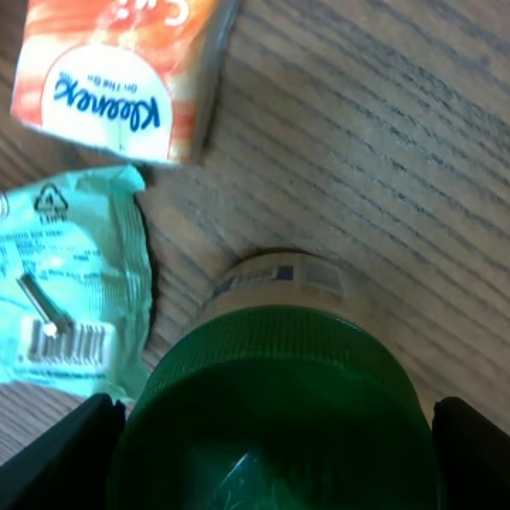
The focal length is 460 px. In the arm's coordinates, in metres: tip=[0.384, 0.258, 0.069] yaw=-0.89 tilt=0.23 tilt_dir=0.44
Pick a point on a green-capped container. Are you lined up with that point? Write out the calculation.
Green-capped container: pixel (275, 424)
Spot straight below the gripper: (288, 421)
Error right in the image ~ -0.002 m
Error up in the image ~ 0.008 m
Image right, in the arm's axes = (cos(yaw), sin(yaw)) = (cos(-0.89), sin(-0.89)) = (0.629, -0.777)
Image up, in the arm's axes = (-sin(yaw), cos(yaw)) = (0.777, 0.629)
Move = error right * image right + error up * image up = -0.002 * (0.629, -0.777) + 0.008 * (0.777, 0.629) = (0.005, 0.007) m
Target = tip + move = (0.384, 0.258) + (0.005, 0.007) = (0.389, 0.265) m
Length of the move = sqrt(0.005**2 + 0.007**2) = 0.009 m
Lined up (within 0.02 m)? 0.009 < 0.02, so yes
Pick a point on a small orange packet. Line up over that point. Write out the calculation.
Small orange packet: pixel (118, 65)
Spot straight below the gripper: (288, 421)
Error right in the image ~ -0.044 m
Error up in the image ~ 0.078 m
Image right, in the arm's axes = (cos(yaw), sin(yaw)) = (cos(-0.89), sin(-0.89)) = (0.629, -0.777)
Image up, in the arm's axes = (-sin(yaw), cos(yaw)) = (0.777, 0.629)
Move = error right * image right + error up * image up = -0.044 * (0.629, -0.777) + 0.078 * (0.777, 0.629) = (0.033, 0.083) m
Target = tip + move = (0.384, 0.258) + (0.033, 0.083) = (0.417, 0.341) m
Length of the move = sqrt(0.033**2 + 0.083**2) = 0.089 m
Lined up before moving (within 0.02 m)? 0.089 >= 0.02, so no
